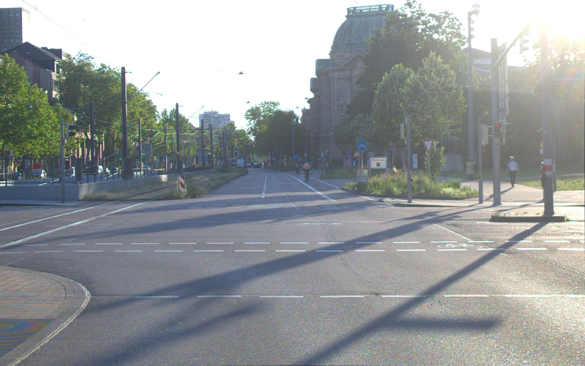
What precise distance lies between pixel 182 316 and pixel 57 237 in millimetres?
12417

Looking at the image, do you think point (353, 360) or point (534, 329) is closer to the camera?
point (353, 360)

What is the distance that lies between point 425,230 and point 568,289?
10.9 metres

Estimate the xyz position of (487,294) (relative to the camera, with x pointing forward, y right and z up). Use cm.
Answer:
(1242, 234, -136)

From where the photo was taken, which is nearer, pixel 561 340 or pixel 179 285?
pixel 561 340

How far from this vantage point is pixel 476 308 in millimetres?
11130

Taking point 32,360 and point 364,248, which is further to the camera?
point 364,248

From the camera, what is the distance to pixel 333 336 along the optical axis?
9438mm

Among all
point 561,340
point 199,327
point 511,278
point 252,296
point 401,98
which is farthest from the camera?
point 401,98

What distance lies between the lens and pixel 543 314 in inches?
424

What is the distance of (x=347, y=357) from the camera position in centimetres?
822

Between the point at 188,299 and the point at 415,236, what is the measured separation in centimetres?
1068

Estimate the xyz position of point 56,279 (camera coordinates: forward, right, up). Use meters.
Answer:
(13.66, -3.06, -1.30)

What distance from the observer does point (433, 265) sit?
15.7m

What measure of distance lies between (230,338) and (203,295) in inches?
115

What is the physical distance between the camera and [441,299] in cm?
1193

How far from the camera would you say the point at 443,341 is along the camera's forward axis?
9060 mm

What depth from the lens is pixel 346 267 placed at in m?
15.5

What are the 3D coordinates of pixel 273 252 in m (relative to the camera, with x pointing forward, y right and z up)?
(18.09, -0.29, -1.25)

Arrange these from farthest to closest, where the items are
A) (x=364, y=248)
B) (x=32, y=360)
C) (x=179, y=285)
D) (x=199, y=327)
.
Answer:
(x=364, y=248)
(x=179, y=285)
(x=199, y=327)
(x=32, y=360)

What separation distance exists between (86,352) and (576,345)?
13.6ft

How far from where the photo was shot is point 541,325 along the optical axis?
9.97 metres

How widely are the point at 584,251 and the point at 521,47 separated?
1949 centimetres
